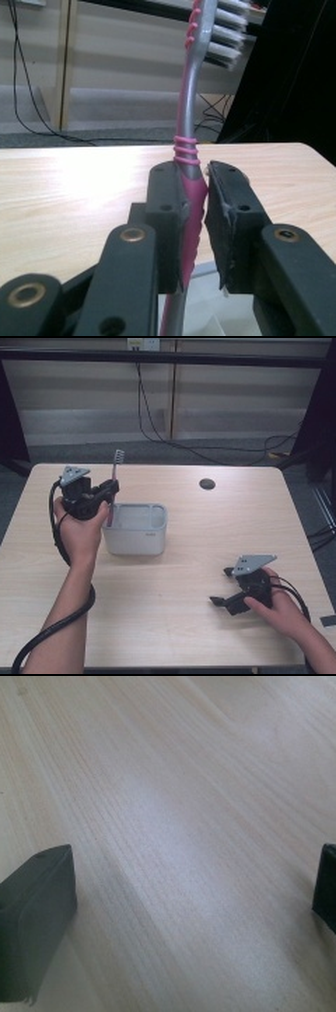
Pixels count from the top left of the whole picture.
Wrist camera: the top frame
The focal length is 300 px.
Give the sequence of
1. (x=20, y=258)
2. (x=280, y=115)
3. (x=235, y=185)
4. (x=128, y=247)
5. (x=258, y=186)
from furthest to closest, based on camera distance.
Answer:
(x=280, y=115)
(x=258, y=186)
(x=20, y=258)
(x=235, y=185)
(x=128, y=247)

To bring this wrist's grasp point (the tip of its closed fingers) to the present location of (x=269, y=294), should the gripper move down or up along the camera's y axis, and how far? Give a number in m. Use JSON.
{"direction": "down", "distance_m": 0.022}

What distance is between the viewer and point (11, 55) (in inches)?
47.33

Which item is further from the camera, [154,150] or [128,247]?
[154,150]

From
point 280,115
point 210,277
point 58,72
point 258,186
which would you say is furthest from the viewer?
point 280,115

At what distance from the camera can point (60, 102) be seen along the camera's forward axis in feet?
4.74

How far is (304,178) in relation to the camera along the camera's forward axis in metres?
0.51

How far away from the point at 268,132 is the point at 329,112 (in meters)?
0.32

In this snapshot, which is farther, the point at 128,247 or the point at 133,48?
the point at 133,48

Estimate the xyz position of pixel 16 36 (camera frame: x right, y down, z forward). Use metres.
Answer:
(-0.590, -0.508, 1.164)

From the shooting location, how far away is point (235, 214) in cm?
7.6

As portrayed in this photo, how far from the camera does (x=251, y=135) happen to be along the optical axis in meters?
1.59

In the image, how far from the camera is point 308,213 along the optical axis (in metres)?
0.44

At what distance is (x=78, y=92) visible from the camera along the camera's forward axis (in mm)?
1589

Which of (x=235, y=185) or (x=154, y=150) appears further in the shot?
(x=154, y=150)

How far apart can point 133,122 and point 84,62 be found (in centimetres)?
54.0

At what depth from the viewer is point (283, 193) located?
458 millimetres

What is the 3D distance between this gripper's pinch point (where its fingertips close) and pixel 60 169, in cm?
29.3

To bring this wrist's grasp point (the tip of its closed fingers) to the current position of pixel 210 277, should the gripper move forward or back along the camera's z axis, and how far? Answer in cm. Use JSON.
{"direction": "forward", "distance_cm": 6.8}

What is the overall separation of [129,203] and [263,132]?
4.248 ft

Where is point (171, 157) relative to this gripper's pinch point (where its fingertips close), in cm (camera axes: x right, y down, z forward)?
(-0.3, -2.3, 34.2)

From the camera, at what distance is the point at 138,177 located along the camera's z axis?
0.40 m

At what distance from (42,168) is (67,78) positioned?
3.726 ft

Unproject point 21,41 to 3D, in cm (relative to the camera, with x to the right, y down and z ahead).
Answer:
(-58.0, -50.2, 118.8)

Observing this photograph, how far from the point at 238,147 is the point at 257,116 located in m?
1.09

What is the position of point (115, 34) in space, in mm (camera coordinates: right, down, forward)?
(-235, -596, 1349)

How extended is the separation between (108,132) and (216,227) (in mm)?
1656
